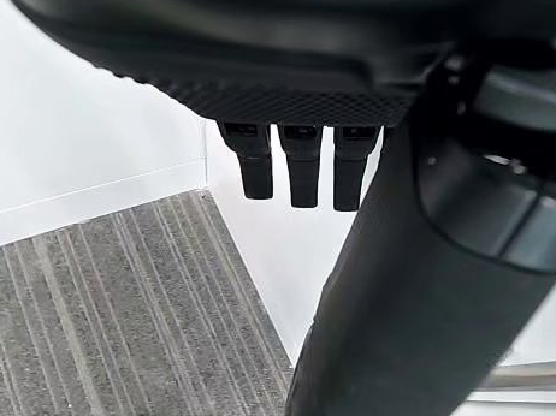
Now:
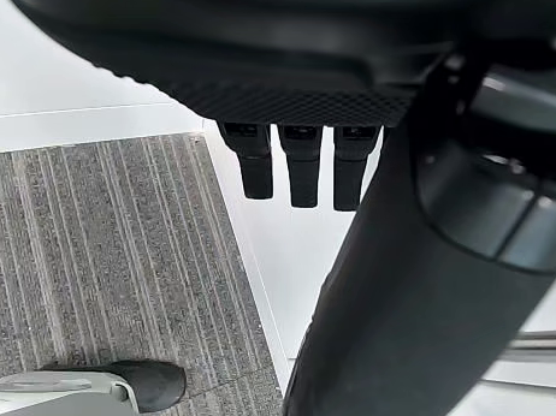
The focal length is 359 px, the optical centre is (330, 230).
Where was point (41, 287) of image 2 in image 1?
[76, 363]
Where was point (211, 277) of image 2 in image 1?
[235, 325]
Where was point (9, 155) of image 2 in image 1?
[30, 241]
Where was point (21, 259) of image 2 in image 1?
[53, 338]
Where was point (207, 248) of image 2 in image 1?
[227, 297]
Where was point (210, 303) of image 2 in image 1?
[238, 351]
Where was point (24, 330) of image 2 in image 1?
[65, 407]
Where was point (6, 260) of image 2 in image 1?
[39, 341]
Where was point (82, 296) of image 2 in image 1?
[115, 365]
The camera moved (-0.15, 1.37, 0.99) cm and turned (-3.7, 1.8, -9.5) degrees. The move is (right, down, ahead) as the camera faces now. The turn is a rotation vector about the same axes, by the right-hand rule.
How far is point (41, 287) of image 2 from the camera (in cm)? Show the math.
In image 1: (76, 363)
Lens distortion: small
Without the rotation = (76, 363) rotated by (3.7, -1.8, 9.5) degrees = (47, 296)
Parallax in y = 296 - 287 = 9 px, too small to triangulate
Depth by eye ~ 52.6 cm
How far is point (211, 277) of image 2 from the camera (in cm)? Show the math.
In image 1: (235, 325)
Lens distortion: small
Without the rotation = (235, 325) rotated by (3.7, -1.8, 9.5) degrees = (212, 284)
Parallax in y = 284 - 277 = 7 px, too small to triangulate
Depth by eye ~ 61.0 cm
